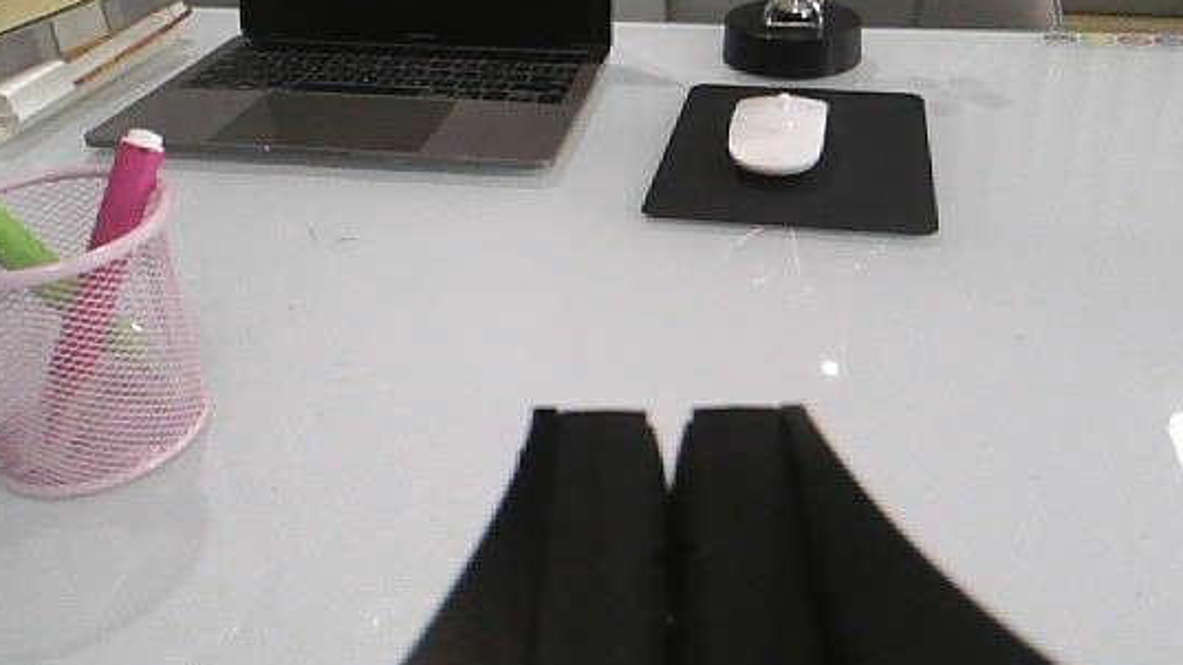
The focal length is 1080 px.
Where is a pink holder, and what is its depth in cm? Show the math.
Position in the image: (73, 349)
Edge pixels: (44, 175), (101, 486)
Apparent size = √((101 − 44)² + (486 − 175)²) = 316 px
Real size ≈ 12.6 cm
Distance = focal length × real size / apparent size = 1080 × 12.6 / 316 = 43.1 cm
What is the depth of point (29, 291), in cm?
37.7
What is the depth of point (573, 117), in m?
0.713
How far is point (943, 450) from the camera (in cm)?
43.1
